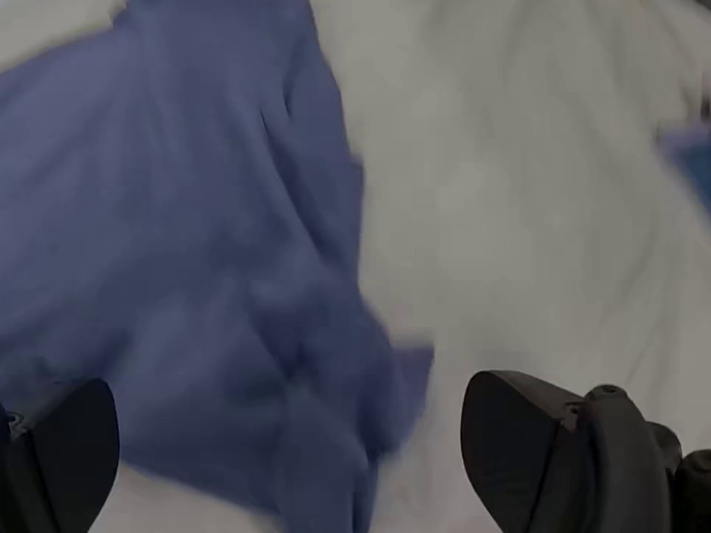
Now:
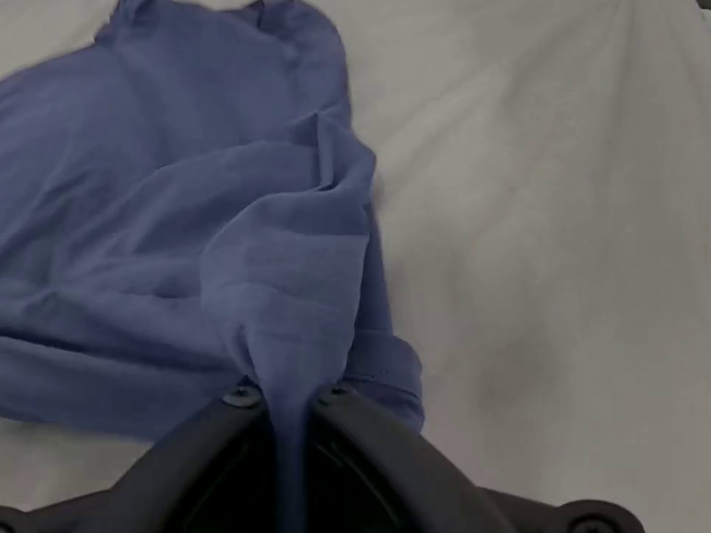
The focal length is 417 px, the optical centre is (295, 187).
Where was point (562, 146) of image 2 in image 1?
[476, 44]
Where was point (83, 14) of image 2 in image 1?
[92, 7]
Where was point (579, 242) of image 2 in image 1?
[491, 96]
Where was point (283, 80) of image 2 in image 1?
[267, 24]
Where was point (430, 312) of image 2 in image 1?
[382, 142]
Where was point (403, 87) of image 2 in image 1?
[356, 22]
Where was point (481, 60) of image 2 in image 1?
[415, 1]
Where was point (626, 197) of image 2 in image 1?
[528, 70]
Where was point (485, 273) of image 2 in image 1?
[420, 118]
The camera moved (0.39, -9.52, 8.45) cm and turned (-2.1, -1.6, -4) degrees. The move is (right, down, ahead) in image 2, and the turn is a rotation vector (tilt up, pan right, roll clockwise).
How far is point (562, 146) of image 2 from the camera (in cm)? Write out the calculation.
Same point in image 1: (476, 44)
Lens distortion: too large to triangulate
Estimated depth ≈ 22.5 cm
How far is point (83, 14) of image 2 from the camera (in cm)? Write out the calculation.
Same point in image 1: (92, 7)
Lens distortion: too large to triangulate
Estimated depth ≈ 50.4 cm
